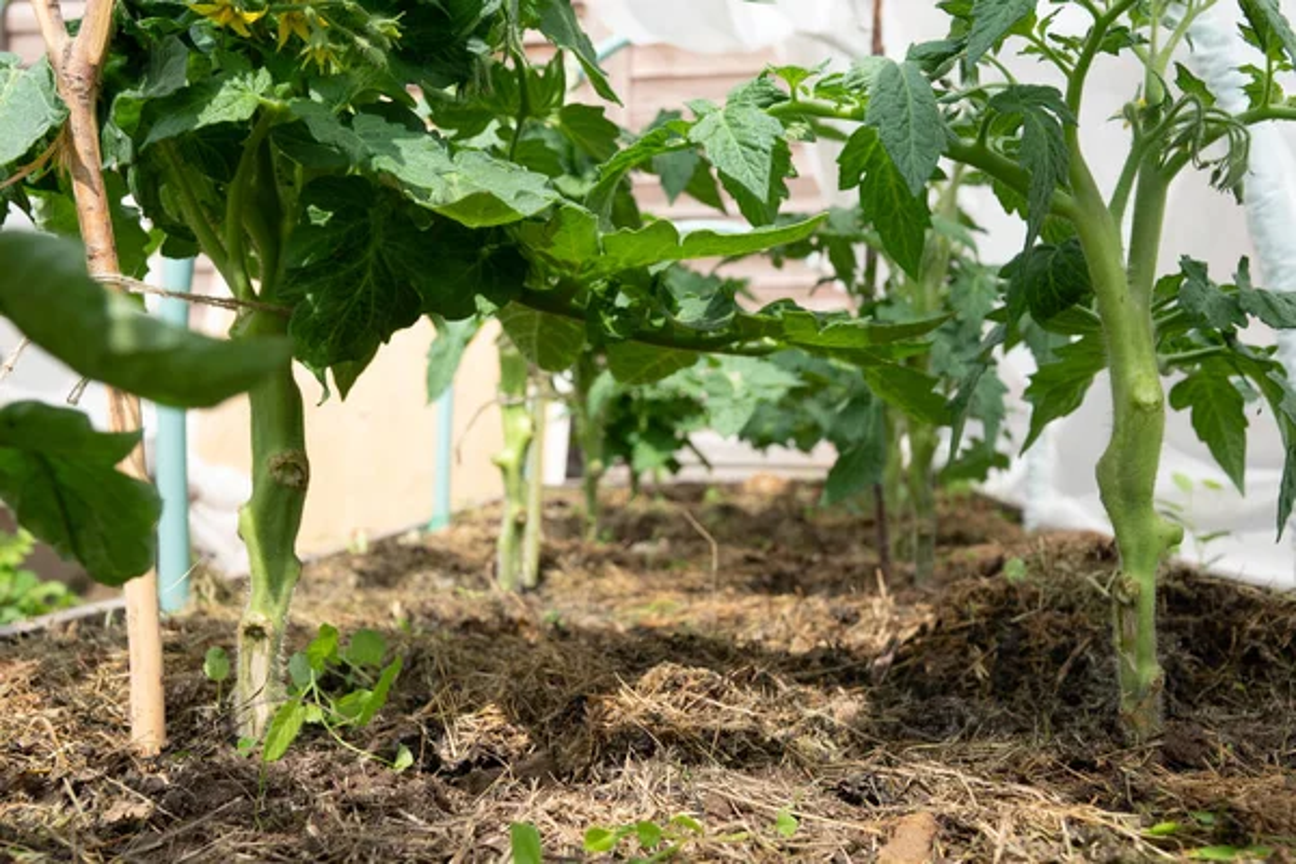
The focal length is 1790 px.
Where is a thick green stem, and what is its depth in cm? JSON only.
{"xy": [1132, 433], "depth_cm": 65.2}
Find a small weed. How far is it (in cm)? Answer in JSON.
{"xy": [335, 692], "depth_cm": 71.8}
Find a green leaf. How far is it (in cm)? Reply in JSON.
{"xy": [690, 245], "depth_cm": 62.4}
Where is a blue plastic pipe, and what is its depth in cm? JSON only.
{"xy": [171, 463], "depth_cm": 90.5}
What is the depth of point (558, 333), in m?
0.738
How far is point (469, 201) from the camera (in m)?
0.576
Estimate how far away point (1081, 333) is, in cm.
72.3
